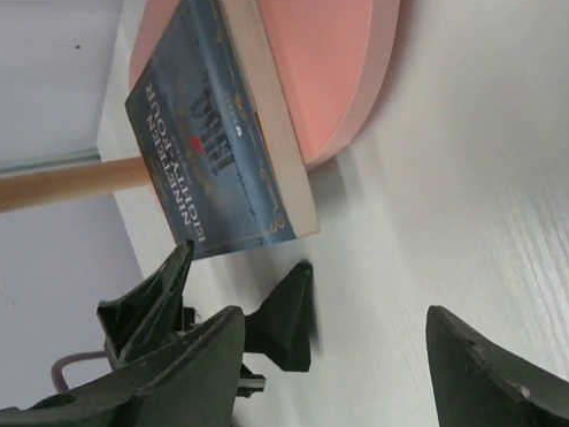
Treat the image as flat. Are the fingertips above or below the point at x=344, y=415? above
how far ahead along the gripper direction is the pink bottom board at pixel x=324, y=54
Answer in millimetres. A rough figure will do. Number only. 114
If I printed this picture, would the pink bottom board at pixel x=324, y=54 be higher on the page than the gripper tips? yes
